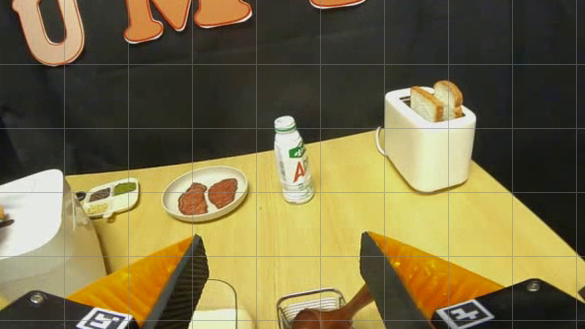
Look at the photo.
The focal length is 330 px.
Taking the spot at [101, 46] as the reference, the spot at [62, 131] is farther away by 15 cm.
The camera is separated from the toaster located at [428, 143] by 53 cm.
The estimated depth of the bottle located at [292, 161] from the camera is 60 cm.
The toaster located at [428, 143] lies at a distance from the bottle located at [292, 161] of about 25 cm.
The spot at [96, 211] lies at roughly 71 cm from the camera.
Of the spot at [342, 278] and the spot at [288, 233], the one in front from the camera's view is the spot at [342, 278].
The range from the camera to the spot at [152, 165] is 100 cm.
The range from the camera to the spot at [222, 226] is 63 cm.
